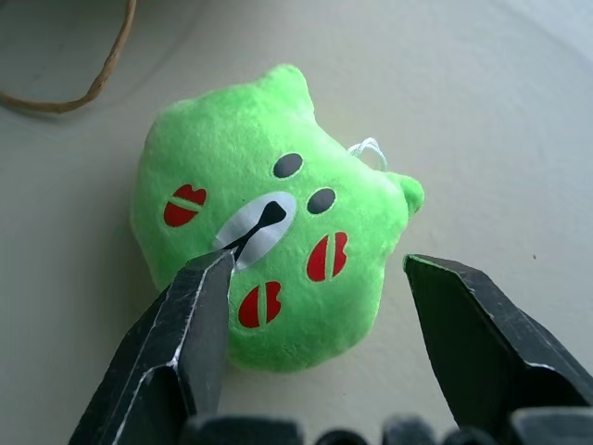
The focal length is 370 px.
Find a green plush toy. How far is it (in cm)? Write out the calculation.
Position in the image: (242, 173)
Edge pixels: (159, 116), (374, 318)
Size in pixels = sqrt((374 - 159)^2 + (318 - 116)^2) = 295 px
Physical size: about 10.4 cm
Depth = focal length * physical size / size in pixels = 370 * 10.4 / 295 = 13.0 cm
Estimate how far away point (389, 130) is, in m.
0.18
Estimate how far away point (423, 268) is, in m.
0.10
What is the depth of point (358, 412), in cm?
14.7
